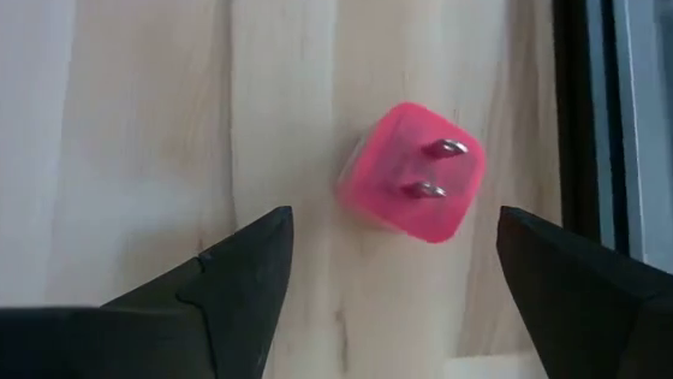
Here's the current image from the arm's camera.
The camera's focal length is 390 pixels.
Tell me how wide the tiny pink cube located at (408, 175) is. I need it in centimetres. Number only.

3.5

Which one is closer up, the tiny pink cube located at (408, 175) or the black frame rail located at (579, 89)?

tiny pink cube

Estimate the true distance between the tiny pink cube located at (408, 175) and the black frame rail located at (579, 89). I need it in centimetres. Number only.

9.5

